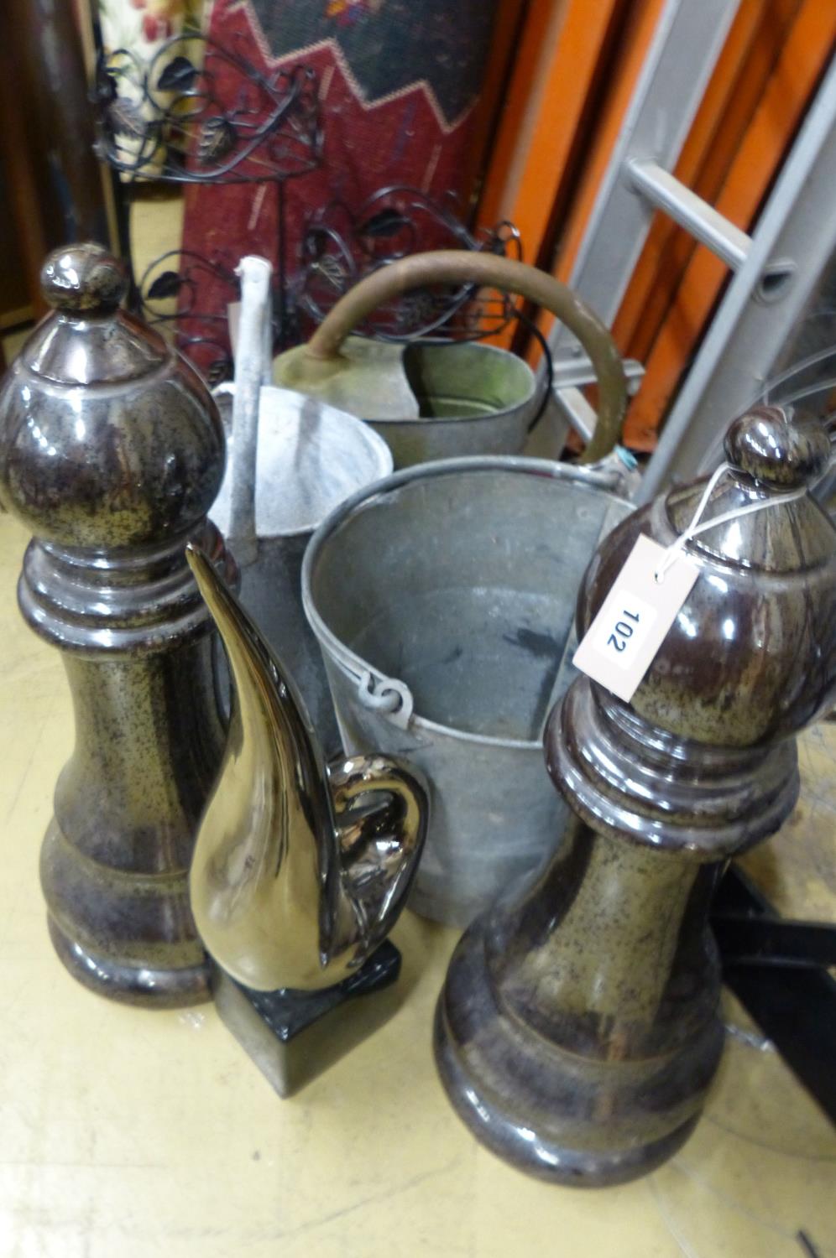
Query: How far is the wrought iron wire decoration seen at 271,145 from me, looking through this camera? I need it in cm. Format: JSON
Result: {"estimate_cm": 136}
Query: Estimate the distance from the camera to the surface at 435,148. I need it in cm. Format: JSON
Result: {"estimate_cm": 143}
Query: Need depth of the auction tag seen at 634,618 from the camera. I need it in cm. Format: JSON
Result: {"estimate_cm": 66}
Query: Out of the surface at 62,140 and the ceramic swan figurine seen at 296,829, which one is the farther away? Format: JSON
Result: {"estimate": "surface at 62,140"}
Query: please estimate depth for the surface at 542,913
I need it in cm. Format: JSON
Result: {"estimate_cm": 85}
